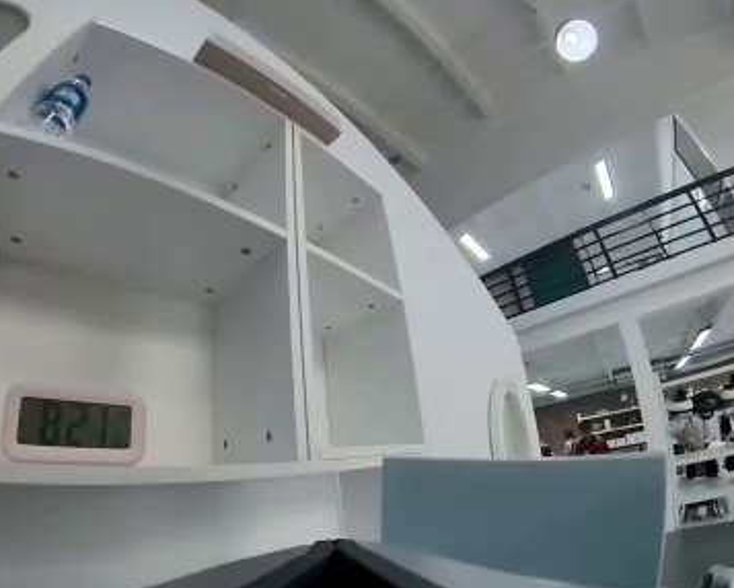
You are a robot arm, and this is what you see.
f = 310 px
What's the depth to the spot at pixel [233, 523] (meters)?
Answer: 0.404m
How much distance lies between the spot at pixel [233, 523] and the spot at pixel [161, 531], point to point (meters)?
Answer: 0.129m
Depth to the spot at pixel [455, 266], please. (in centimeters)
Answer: 179.1cm
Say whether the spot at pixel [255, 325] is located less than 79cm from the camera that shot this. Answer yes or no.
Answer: Yes
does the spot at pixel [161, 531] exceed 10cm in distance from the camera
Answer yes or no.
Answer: Yes
